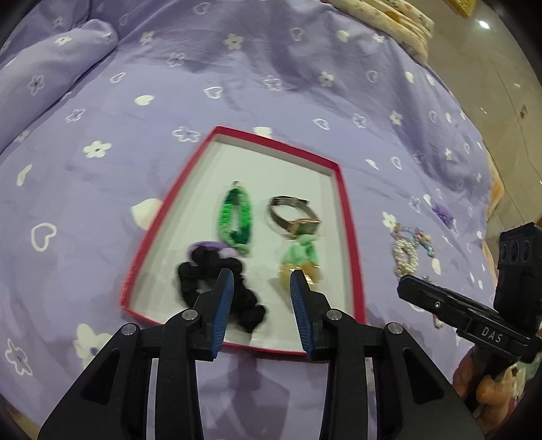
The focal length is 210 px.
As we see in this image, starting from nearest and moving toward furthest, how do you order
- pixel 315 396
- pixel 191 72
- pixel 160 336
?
1. pixel 160 336
2. pixel 315 396
3. pixel 191 72

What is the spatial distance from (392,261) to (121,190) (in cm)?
37.9

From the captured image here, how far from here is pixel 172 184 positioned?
0.231m

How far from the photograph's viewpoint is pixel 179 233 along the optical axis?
20.3 centimetres

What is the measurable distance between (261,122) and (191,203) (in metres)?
0.235

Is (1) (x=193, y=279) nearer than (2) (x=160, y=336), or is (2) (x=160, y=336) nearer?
(2) (x=160, y=336)

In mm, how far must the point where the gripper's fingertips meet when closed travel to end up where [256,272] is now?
73

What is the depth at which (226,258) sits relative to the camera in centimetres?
17.3

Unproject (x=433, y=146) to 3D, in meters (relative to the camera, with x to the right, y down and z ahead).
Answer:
(0.544, -0.242, 0.461)

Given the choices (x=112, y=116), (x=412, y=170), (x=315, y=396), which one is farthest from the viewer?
(x=412, y=170)

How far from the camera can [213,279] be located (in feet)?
0.547

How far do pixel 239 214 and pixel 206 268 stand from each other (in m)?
0.085

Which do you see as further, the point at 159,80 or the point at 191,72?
the point at 191,72

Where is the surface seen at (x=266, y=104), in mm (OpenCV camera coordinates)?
(10, -245, 386)

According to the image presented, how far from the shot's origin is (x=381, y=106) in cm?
45.2

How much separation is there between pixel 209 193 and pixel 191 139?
4.25 inches

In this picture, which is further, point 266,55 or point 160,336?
point 266,55

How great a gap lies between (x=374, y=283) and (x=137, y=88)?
21.30 inches

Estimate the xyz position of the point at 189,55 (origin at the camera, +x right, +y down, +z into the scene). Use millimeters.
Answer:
(-164, -382, 341)

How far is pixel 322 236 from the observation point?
0.837 feet

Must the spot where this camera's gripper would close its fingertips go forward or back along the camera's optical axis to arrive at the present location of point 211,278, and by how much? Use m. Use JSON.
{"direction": "forward", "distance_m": 0.036}

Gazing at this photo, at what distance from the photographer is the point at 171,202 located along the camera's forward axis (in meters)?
0.204

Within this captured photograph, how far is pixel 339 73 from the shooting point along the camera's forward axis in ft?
1.337

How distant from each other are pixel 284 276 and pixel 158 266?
0.118 m

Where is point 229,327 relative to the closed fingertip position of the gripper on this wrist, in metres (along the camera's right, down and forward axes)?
(-0.027, 0.055, 0.031)

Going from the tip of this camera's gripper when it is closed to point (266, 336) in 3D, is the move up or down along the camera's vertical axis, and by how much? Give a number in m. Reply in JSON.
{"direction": "down", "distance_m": 0.066}

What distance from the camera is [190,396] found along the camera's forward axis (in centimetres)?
4.1
